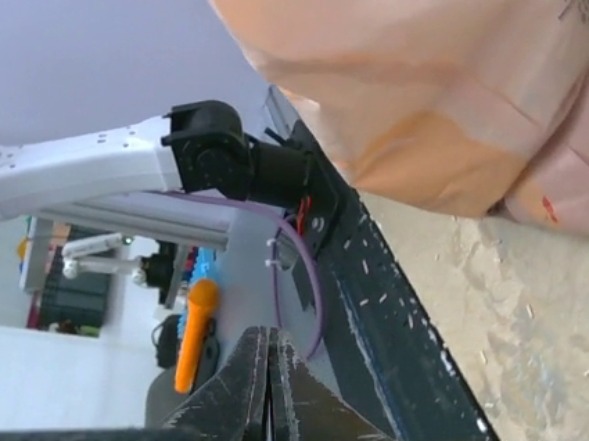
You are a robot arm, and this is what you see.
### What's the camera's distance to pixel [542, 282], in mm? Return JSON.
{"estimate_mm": 263}

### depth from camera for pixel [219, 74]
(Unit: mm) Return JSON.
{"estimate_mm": 805}

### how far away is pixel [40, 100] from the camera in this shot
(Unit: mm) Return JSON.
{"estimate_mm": 761}

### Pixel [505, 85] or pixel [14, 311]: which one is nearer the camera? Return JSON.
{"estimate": "pixel [505, 85]"}

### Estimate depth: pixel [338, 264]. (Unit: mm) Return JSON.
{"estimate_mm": 477}

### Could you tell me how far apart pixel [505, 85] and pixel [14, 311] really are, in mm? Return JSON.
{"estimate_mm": 3219}

